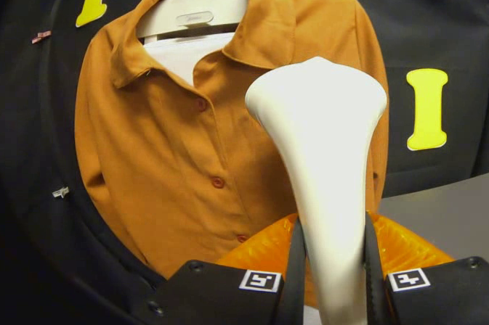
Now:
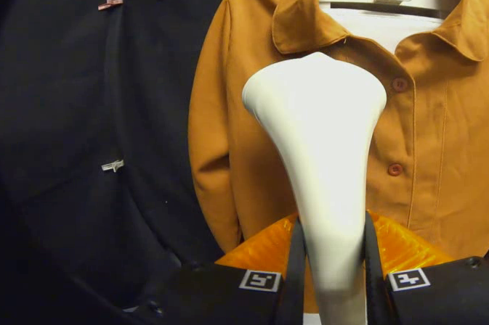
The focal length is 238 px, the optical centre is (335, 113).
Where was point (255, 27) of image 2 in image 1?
[105, 66]
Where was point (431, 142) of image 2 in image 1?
[245, 155]
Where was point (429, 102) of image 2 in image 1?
[234, 117]
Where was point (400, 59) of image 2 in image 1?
[197, 80]
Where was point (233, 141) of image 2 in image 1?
[102, 163]
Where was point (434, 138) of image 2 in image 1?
[247, 151]
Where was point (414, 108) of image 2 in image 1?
[217, 125]
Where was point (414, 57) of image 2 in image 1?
[212, 76]
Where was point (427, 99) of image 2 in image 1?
[232, 115]
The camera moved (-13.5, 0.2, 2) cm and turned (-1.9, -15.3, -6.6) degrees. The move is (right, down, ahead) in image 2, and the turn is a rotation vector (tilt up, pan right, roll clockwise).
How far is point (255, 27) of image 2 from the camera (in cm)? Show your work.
Match in image 1: (105, 66)
Lens distortion: too large to triangulate
Depth by eye ≈ 22.8 cm
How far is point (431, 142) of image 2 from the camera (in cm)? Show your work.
Match in image 1: (245, 155)
Lens distortion: too large to triangulate
Depth by eye ≈ 22.9 cm
